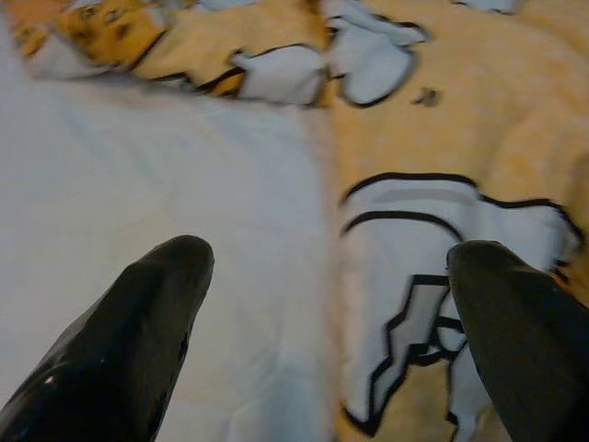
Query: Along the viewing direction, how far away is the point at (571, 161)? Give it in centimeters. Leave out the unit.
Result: 29
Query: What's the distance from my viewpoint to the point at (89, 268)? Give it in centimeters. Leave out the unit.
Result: 25
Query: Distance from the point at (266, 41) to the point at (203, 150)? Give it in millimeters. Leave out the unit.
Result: 138
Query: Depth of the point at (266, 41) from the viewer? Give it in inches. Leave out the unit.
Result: 15
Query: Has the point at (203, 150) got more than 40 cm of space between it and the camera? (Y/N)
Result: N
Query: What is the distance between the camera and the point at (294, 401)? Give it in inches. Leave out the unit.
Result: 8
